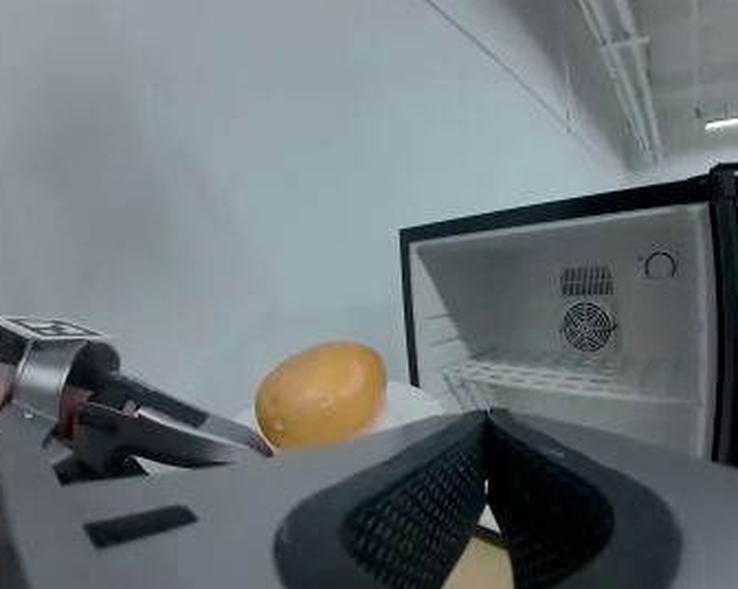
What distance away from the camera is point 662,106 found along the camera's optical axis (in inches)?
97.54

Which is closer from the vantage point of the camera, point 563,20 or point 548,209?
point 548,209

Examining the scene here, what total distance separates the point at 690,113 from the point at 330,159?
4438 mm

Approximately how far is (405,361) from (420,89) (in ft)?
2.531

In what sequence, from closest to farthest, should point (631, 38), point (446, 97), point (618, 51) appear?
point (446, 97) → point (631, 38) → point (618, 51)

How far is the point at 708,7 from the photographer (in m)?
1.097

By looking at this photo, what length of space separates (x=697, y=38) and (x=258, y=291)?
12.275 feet

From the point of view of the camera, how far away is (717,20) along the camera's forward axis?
115.5 centimetres

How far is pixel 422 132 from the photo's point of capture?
88.1 centimetres

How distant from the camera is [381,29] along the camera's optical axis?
76.1 cm

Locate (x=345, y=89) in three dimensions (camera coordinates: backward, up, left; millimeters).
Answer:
(-719, 473, 82)

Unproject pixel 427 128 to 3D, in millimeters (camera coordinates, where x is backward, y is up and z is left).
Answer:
(-890, 482, -147)

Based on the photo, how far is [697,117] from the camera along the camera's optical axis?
2.256m

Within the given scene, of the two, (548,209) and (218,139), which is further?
(218,139)

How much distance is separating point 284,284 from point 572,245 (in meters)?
0.523

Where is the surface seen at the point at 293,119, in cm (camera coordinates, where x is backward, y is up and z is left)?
(-65.2, 34.5, 17.3)

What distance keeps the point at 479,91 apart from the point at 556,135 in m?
0.818

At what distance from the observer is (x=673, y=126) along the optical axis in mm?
2512

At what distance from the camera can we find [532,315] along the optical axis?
51.4cm

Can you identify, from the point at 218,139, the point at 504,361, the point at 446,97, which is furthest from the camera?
the point at 446,97

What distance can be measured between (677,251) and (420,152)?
722 millimetres

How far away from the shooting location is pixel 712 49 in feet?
4.789

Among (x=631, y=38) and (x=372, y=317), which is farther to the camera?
(x=631, y=38)
